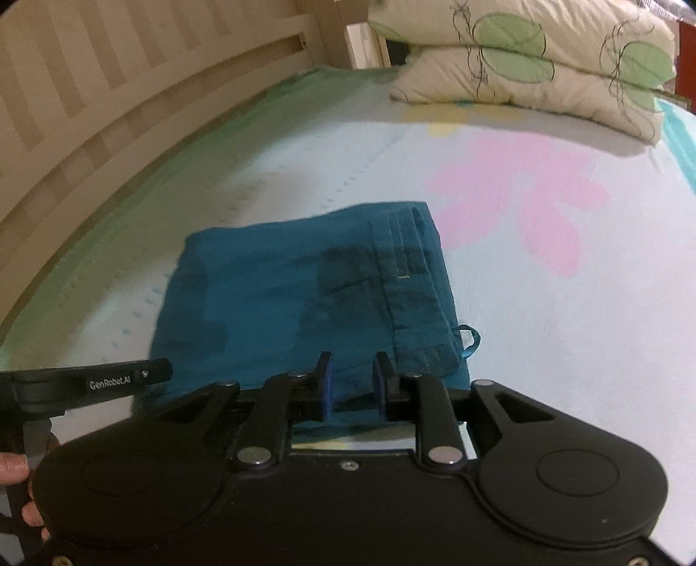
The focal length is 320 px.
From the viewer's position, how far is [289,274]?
0.307 metres

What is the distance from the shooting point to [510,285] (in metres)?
0.270

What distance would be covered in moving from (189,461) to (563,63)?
2.131ft

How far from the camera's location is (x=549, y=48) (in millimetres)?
343

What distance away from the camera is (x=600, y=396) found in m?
0.185

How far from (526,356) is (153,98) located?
0.901 metres

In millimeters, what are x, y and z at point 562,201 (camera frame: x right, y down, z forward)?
(252, -110, 323)

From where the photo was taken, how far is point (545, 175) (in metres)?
0.359

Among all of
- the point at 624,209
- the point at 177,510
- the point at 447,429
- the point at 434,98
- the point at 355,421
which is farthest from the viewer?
the point at 434,98

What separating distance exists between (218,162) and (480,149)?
20.40 inches

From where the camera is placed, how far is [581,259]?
0.268m

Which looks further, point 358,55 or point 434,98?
point 358,55

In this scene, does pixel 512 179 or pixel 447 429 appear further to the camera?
pixel 512 179

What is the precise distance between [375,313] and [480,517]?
0.707 feet

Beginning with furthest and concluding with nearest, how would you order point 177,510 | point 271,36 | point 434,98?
point 271,36, point 434,98, point 177,510

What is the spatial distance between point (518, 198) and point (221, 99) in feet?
2.647

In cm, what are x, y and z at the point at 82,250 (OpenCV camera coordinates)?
(-58.1, -8.8, 51.2)

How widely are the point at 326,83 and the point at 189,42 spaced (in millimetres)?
463

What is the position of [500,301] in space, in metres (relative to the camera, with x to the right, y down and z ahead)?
(0.127, 0.008, 0.262)

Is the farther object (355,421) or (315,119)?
(315,119)

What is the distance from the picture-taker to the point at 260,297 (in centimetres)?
29.8

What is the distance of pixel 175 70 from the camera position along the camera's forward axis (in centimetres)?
59.0

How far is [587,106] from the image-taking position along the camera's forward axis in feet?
1.249
